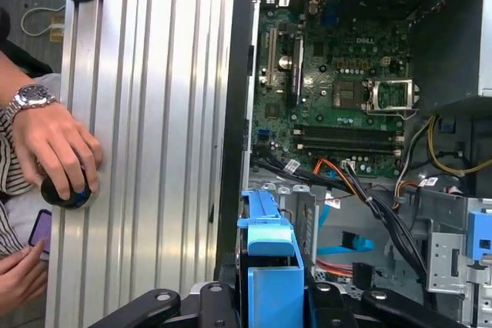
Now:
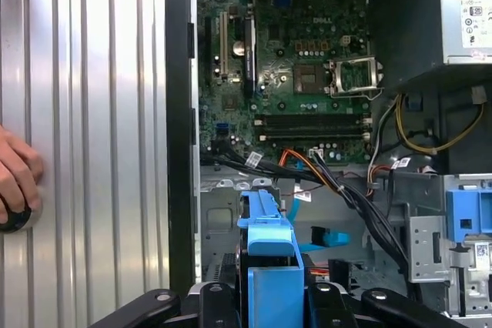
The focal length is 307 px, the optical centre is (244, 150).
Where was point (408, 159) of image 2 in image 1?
[435, 179]
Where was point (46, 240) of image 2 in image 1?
[100, 219]
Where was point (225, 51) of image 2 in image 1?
[272, 64]
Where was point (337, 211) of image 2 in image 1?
[366, 219]
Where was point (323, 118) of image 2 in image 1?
[358, 133]
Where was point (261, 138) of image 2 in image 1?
[299, 146]
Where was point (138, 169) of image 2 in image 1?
[185, 164]
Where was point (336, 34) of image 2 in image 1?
[377, 54]
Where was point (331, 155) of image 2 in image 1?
[362, 167]
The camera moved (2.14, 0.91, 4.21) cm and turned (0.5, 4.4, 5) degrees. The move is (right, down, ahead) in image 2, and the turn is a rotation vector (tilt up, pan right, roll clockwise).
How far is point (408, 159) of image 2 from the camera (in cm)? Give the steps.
Same point in image 1: (435, 179)
Lens distortion: small
Corrected for the turn = (435, 179) rotated by (-0.5, -4.4, -5) degrees = (406, 165)
Shift in y = 165 - 159 = 6 px, too small to triangulate
Depth by eye: about 34.6 cm
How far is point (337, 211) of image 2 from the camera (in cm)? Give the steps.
Same point in image 1: (366, 219)
Lens distortion: small
Corrected for the turn = (366, 219) rotated by (-0.5, -4.4, -5) degrees = (345, 210)
Shift in x = 345 - 337 = 8 px, too small to triangulate
Depth by eye: about 43.3 cm
